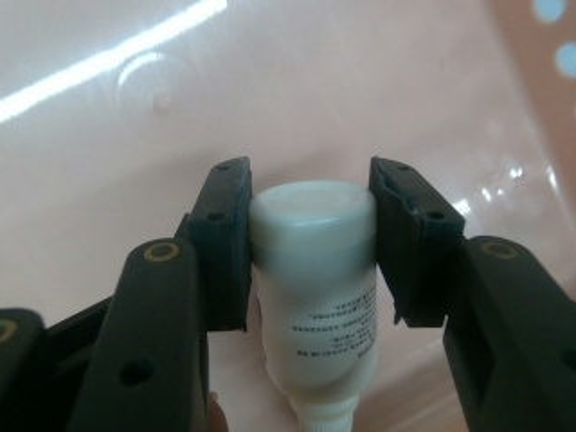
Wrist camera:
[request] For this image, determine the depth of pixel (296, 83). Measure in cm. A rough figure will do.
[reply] about 12 centimeters
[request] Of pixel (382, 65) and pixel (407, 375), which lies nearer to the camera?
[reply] pixel (382, 65)
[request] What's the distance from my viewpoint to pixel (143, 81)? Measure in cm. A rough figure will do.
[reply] about 11 centimeters
